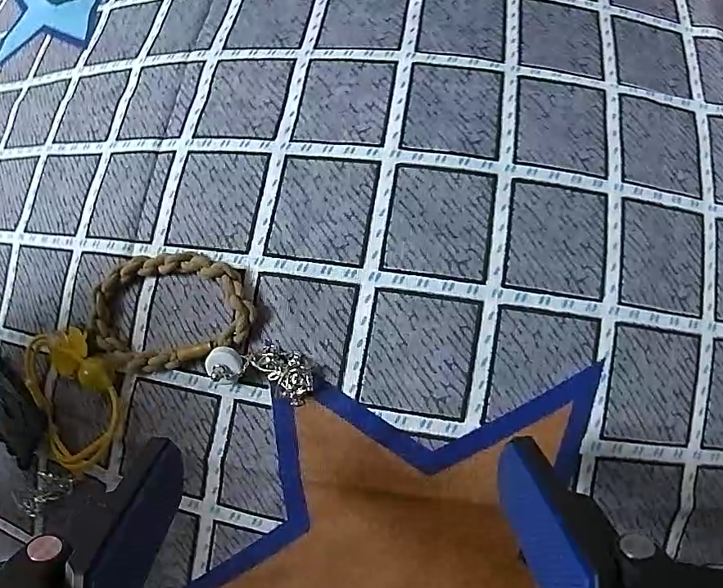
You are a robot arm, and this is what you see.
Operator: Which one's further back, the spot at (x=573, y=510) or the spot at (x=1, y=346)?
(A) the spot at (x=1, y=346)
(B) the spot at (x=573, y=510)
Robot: (A) the spot at (x=1, y=346)
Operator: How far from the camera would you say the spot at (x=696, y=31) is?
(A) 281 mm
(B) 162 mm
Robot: (B) 162 mm
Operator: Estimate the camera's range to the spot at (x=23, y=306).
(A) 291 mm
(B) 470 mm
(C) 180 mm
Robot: (C) 180 mm
